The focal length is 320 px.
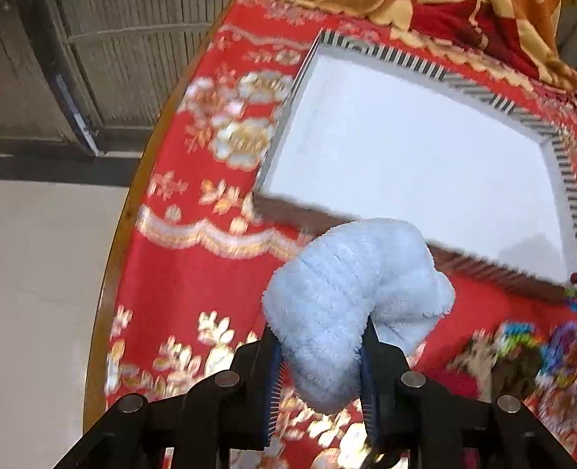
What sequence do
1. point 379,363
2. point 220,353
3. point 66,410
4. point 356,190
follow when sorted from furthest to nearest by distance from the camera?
point 66,410 > point 356,190 > point 220,353 > point 379,363

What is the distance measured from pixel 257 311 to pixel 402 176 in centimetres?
16.6

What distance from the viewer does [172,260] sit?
21.3 centimetres

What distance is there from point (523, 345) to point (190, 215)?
0.29 m

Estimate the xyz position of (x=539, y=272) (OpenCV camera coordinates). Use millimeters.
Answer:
(244, 36, 240)

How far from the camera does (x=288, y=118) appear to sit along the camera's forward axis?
27.7cm

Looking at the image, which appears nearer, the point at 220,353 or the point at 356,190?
the point at 220,353

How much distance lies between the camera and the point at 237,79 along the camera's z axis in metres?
0.30

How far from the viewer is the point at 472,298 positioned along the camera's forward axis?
226 mm

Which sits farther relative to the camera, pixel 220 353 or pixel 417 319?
pixel 220 353

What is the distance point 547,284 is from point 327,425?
211 millimetres

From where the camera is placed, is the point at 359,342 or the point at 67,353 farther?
the point at 67,353

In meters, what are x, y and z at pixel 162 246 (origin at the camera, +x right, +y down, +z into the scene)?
(-0.089, 0.008, 0.213)

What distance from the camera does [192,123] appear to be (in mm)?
256

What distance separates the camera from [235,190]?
245mm

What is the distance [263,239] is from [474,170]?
0.22m

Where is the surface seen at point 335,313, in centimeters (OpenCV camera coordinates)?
(1.4, 2.4, 9.5)

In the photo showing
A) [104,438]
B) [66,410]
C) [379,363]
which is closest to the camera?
[104,438]

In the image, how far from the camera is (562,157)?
27.7cm

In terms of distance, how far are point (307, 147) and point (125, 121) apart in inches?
42.91

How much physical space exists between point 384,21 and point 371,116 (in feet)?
0.73

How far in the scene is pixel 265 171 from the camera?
9.16 inches

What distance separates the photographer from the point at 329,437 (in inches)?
6.99
